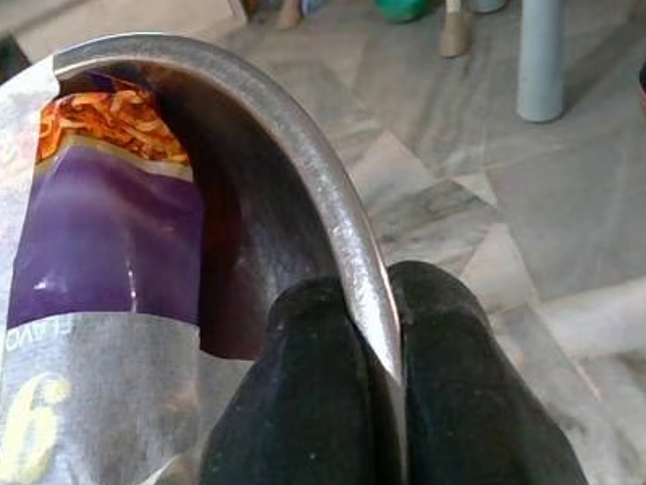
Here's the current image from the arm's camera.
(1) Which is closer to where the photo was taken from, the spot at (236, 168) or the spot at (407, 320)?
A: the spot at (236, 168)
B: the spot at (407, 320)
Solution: B
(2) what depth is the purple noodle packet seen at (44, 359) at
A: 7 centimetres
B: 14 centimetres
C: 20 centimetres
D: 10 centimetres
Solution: D
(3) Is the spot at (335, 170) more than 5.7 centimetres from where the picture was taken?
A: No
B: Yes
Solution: B
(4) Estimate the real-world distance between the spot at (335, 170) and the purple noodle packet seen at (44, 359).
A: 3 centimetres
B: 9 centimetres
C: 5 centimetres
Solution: C
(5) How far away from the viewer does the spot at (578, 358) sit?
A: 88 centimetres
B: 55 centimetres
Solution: A
